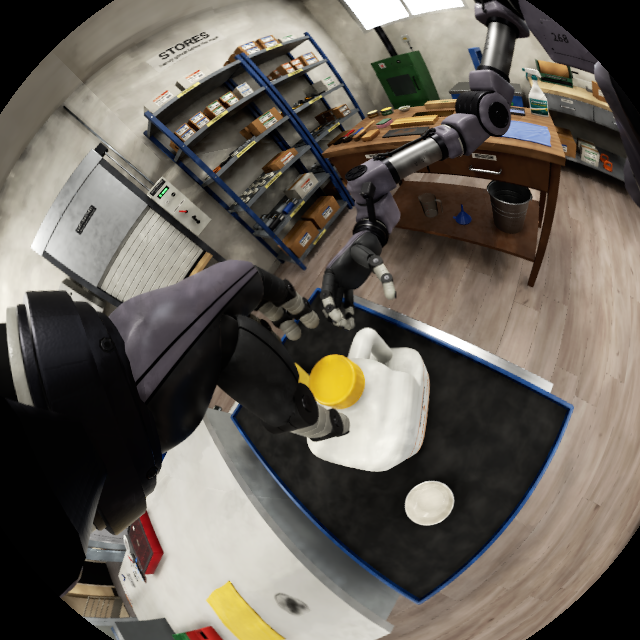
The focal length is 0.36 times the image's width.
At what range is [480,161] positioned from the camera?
24.93 inches

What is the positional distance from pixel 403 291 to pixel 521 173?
3.519 ft

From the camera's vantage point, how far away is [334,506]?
0.354 meters

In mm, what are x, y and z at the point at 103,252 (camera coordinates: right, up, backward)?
(-1550, 483, -1068)

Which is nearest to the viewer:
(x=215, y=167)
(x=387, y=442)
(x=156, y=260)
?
(x=387, y=442)

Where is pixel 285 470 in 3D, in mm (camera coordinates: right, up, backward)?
(-79, -346, -445)

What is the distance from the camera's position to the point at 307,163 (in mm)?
2135

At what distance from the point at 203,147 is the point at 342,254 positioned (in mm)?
2033

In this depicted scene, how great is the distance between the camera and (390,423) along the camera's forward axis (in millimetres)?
196

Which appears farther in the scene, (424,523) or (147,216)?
(147,216)

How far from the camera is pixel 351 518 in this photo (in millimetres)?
325

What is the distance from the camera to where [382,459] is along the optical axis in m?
0.186

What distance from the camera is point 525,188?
781mm

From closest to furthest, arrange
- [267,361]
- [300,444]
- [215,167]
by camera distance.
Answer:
[267,361]
[300,444]
[215,167]

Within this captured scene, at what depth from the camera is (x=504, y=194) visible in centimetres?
95.0

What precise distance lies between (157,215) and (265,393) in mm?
1871

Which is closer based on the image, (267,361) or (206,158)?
(267,361)

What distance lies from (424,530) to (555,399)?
32.2 centimetres

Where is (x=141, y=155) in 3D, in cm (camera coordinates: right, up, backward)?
(-142.6, 131.4, -109.0)

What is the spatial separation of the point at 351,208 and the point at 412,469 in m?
2.418

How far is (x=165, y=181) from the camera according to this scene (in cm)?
116.2

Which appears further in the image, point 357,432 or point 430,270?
point 430,270

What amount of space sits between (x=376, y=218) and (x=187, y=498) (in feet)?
3.115
